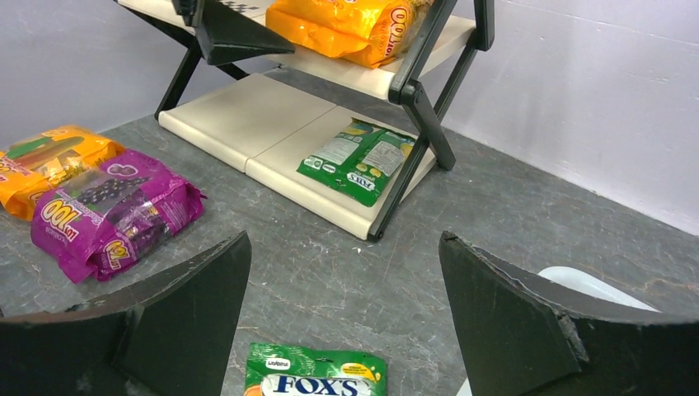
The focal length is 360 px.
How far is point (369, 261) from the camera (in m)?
0.46
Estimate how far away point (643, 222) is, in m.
0.55
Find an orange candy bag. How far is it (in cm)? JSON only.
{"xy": [44, 160], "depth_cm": 46.7}
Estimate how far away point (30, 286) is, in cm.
40.3
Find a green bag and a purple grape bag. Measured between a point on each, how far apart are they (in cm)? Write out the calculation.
Green bag: pixel (289, 370), depth: about 33.4 cm
Purple grape bag: pixel (122, 206), depth: about 41.3 cm
Offset across the image: about 25.8 cm
Depth offset = 41.3 - 33.4 = 7.9 cm
Straight-line distance = sqrt(offset across the image^2 + depth offset^2) = sqrt(25.8^2 + 7.9^2) = 27.0 cm
